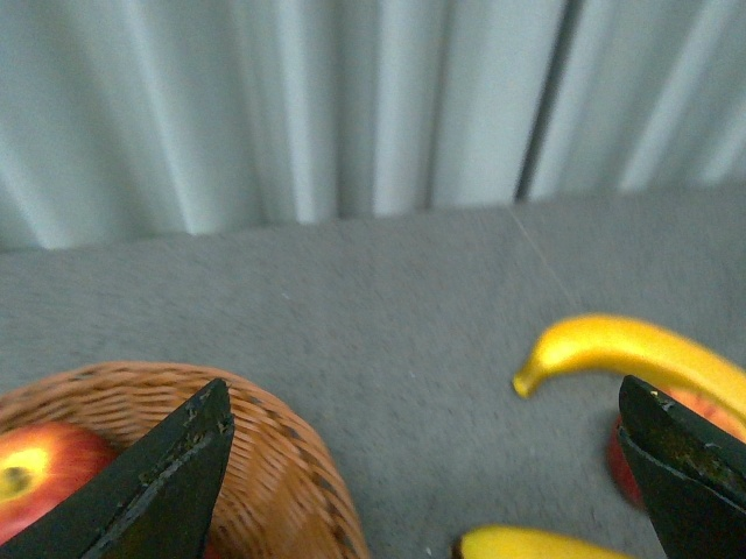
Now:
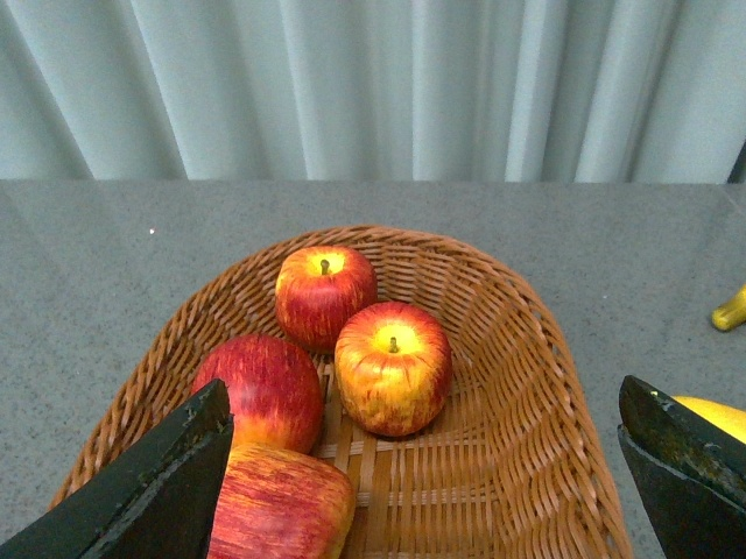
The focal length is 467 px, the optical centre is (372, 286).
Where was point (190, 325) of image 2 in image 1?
out of view
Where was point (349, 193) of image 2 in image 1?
[106, 265]
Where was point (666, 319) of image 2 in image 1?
[472, 392]
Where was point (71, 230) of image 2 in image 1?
out of view
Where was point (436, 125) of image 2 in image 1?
[203, 172]
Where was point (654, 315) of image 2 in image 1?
[461, 388]
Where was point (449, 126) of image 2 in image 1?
[220, 170]
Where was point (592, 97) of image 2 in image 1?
[374, 128]
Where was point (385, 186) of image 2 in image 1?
[155, 248]
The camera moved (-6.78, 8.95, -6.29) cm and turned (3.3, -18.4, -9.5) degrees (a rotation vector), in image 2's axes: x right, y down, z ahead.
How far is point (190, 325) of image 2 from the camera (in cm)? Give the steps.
Same point in image 1: out of view, so can't triangulate
Depth by eye ~ 29.8 cm
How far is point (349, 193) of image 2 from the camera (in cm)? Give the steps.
Same point in image 1: (106, 265)
Lens distortion: small
With the camera's turn undone = (106, 265) rotated by (-3.3, 18.4, 9.5) degrees = (283, 266)
Parallax in y = 266 - 193 = 73 px
Pixels from centre = 266 - 286 = -20 px
Depth = (focal length * move down - pixels from centre * move ahead) / parallax = (467 * 8.95 - (-20) * (-6.29)) / 73 = (4179.65 - 125.8) / 73 = 4053.85 / 73 = 55.5 cm
